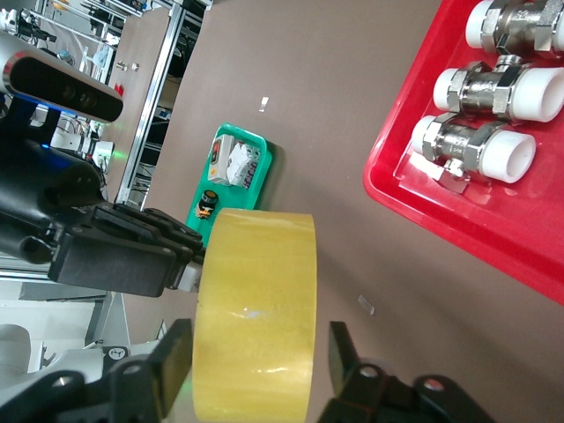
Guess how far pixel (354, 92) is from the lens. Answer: Around 0.503m.
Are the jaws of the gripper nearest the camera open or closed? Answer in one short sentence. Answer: The gripper's jaws are open.
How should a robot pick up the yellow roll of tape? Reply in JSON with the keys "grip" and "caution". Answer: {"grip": "Close the jaws evenly on opposite sides of the roll", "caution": "Use moderate force so the roll is not crushed and does not slip"}
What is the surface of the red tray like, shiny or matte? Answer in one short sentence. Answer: The red tray has a smooth, shiny surface.
